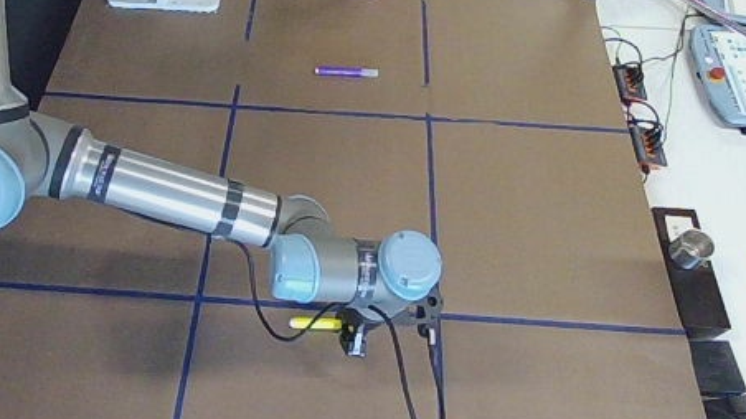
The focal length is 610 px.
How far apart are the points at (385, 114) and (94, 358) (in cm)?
69.2
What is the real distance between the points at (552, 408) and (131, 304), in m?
0.688
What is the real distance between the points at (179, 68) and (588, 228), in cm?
87.2
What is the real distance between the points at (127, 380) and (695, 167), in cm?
119.7
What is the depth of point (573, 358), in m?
0.971
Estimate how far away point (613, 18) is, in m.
1.551
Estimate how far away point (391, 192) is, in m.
1.146
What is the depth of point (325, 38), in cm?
136.5
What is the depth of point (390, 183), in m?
1.152
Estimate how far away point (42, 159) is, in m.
0.697
